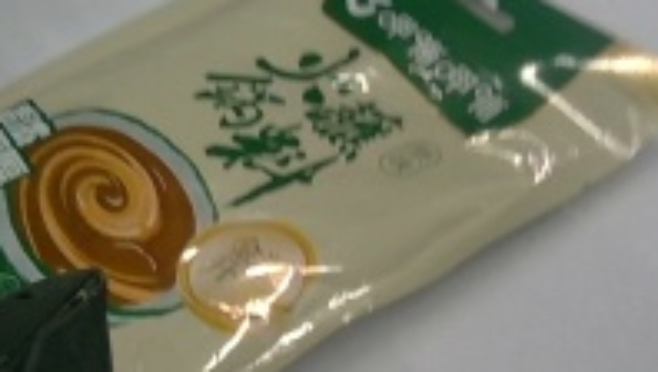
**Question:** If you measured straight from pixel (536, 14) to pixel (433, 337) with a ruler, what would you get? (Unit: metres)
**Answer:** 0.104

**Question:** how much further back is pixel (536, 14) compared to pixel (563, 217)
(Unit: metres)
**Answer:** 0.032

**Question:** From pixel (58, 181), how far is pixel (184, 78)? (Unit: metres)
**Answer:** 0.045

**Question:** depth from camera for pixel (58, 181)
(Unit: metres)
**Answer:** 0.174

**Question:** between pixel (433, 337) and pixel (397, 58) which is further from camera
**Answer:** pixel (397, 58)

